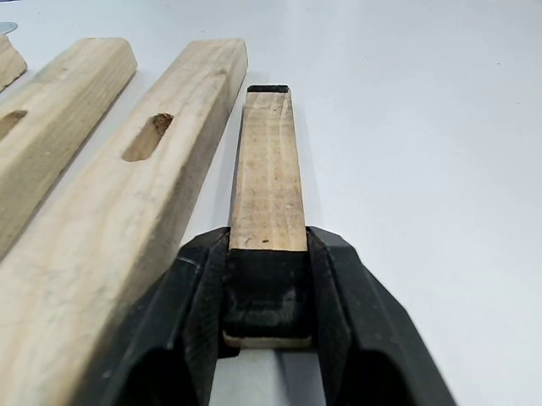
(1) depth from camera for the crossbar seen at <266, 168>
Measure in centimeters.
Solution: 11.2 cm
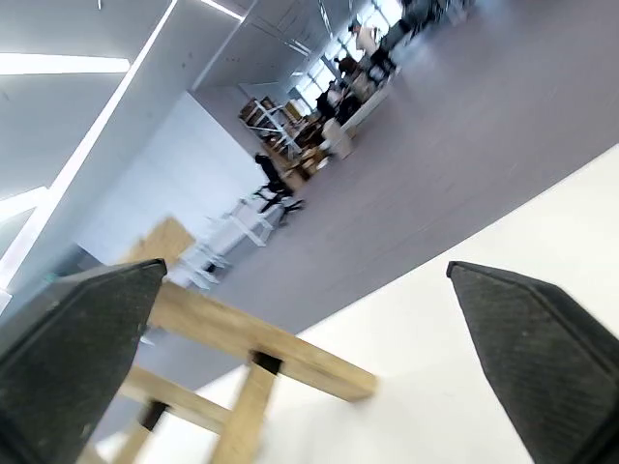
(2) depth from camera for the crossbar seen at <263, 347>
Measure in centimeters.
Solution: 19.4 cm
